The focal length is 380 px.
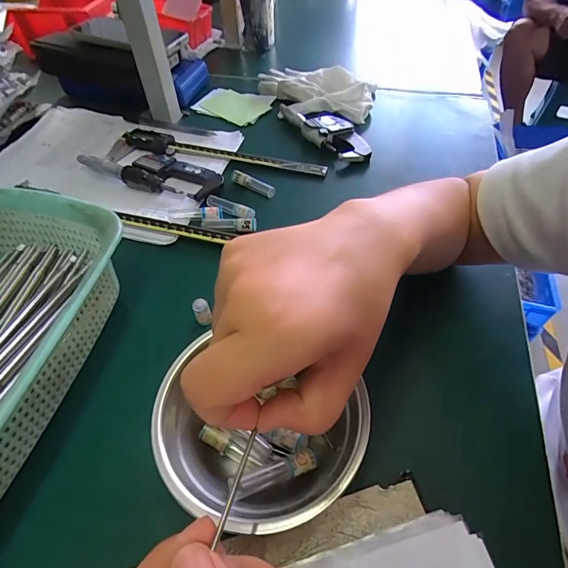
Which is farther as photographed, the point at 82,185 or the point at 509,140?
the point at 509,140

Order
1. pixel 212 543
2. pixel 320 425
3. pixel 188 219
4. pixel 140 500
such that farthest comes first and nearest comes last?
pixel 188 219, pixel 140 500, pixel 320 425, pixel 212 543

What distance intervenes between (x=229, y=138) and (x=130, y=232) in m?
0.191

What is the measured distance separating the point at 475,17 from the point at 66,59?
152.0 cm

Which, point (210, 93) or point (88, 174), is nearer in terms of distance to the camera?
point (88, 174)

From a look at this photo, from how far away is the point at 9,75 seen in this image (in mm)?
497

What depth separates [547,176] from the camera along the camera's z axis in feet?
0.730

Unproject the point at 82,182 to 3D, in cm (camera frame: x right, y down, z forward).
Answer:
(-24.1, -12.2, 45.1)

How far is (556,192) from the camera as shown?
21.8cm

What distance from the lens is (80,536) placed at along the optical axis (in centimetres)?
24.0

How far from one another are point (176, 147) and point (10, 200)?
0.209 meters

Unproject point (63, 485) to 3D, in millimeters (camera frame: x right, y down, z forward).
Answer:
(-153, 139, 264)

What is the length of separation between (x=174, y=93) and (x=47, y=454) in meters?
0.450

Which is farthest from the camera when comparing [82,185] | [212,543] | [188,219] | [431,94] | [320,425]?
[431,94]

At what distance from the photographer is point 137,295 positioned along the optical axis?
35.2cm

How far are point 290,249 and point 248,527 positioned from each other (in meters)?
0.146

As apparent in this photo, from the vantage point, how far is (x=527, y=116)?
66.55 inches

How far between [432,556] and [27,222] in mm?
394

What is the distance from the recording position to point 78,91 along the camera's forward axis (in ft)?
1.810

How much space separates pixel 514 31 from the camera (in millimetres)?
1272

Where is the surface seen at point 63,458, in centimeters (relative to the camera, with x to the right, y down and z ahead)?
(-16.0, 12.6, 27.5)

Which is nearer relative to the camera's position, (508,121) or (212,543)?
(212,543)

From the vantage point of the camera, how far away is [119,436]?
281mm
